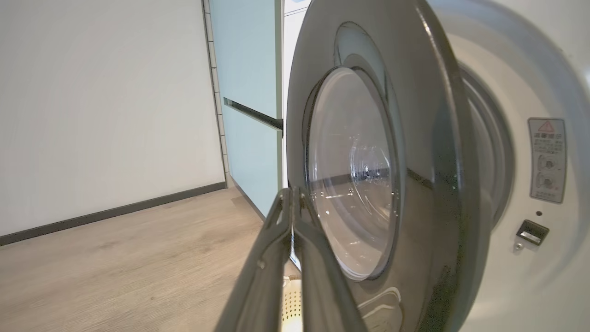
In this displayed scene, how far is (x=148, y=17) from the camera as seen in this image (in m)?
1.013

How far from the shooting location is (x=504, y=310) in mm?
236

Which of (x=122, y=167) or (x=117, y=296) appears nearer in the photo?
(x=117, y=296)

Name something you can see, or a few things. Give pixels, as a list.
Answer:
- washer [545, 285]

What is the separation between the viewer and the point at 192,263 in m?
0.852

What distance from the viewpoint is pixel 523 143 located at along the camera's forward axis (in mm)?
207

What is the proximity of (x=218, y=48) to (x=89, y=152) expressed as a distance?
818 millimetres

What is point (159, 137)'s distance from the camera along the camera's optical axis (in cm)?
122.0

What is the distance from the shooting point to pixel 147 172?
1247 millimetres

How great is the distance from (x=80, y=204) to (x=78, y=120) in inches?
16.77

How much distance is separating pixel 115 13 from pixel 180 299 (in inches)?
47.51

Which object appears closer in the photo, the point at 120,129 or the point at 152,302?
the point at 152,302

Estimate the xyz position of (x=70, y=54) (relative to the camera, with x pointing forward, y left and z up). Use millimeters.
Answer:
(926, 963, 482)

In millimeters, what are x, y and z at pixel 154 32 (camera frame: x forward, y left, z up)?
(1045, 658, 633)

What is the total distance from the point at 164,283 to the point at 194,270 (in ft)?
0.335

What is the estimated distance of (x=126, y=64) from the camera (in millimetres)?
1039

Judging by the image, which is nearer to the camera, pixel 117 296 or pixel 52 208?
pixel 117 296

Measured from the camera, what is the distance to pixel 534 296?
0.210m
